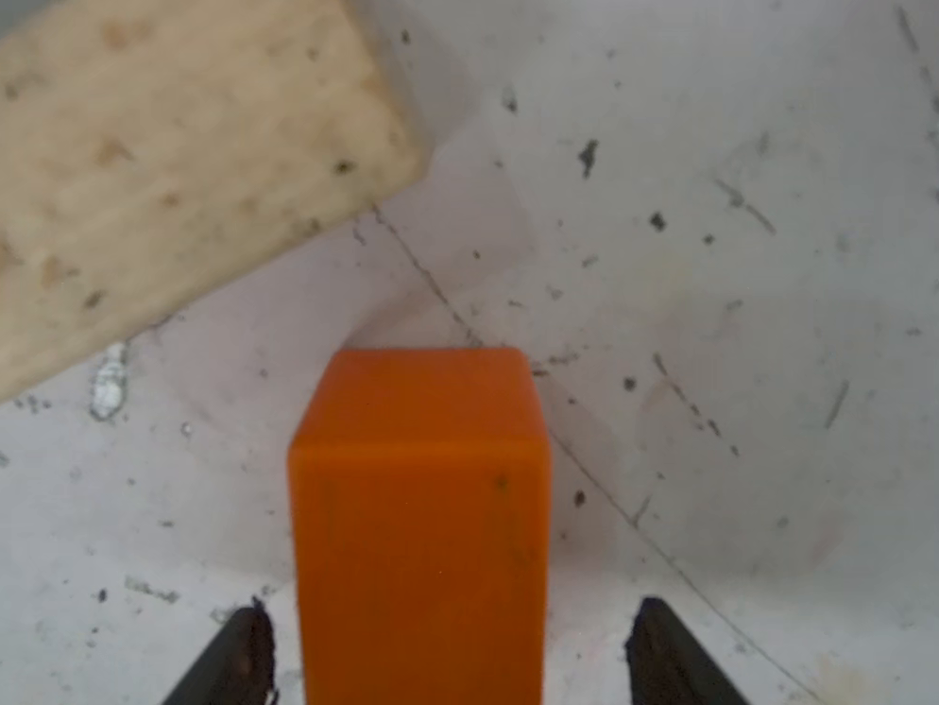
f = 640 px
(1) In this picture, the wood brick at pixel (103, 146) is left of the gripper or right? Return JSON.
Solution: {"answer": "left"}
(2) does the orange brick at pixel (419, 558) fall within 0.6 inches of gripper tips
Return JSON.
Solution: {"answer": false}
